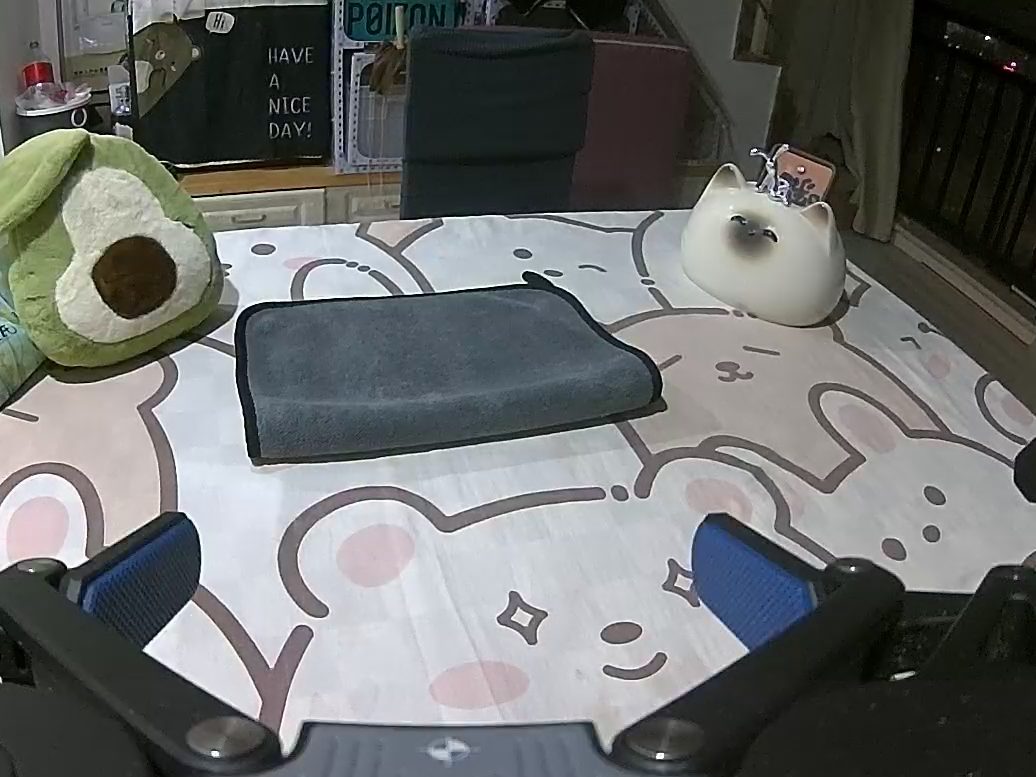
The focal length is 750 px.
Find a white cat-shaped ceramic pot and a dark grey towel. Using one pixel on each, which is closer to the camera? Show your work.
White cat-shaped ceramic pot: at (773, 259), depth ≈ 64.5 cm
Dark grey towel: at (345, 376), depth ≈ 54.1 cm
Depths: 54.1 < 64.5
Closer: dark grey towel
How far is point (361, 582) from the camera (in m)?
0.402
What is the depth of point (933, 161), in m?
2.612
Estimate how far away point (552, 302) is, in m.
0.656
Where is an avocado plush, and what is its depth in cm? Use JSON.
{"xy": [100, 245], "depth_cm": 51.5}
